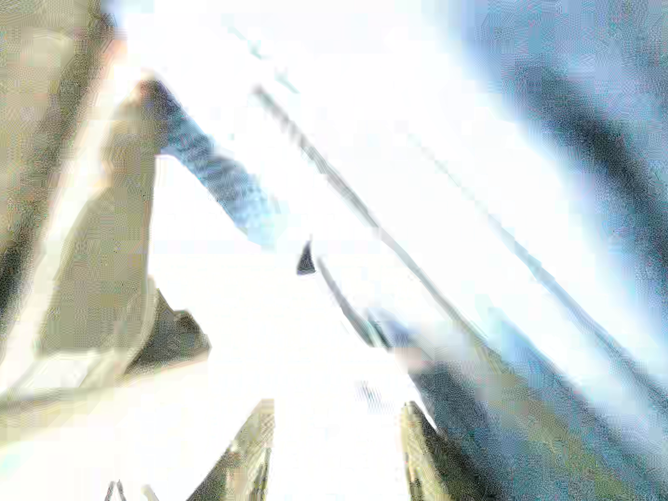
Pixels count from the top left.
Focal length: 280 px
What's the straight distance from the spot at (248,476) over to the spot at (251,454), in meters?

~0.005 m

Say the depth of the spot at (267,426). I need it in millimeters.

~79 mm

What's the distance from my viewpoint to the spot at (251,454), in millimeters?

~68 mm

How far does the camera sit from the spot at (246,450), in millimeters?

~68 mm

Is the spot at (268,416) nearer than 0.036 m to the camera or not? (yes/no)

no

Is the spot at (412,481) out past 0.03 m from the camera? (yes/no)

yes

